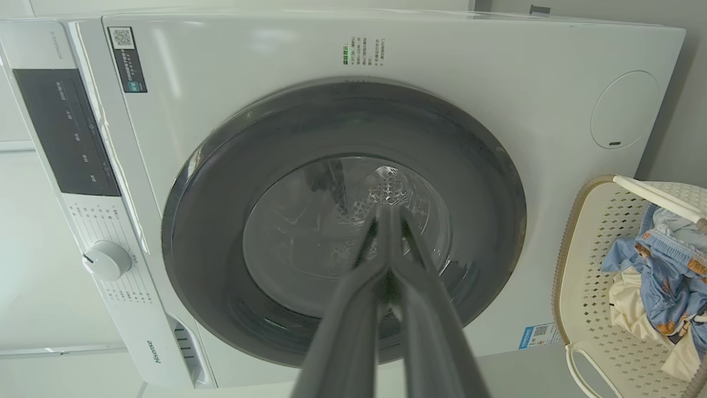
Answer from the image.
Tell me how far into the scene the point at (574,301) sits, measured from the camera.
[A] 63 inches [B] 21 inches [C] 36 inches
[B] 21 inches
Measure how far the point at (67,388) and the point at (574,301) are from each other.
[A] 39 inches [B] 61 inches
[B] 61 inches
what is distance of the point at (319,25) to the camera
[A] 27 inches [B] 52 inches [C] 14 inches
[C] 14 inches
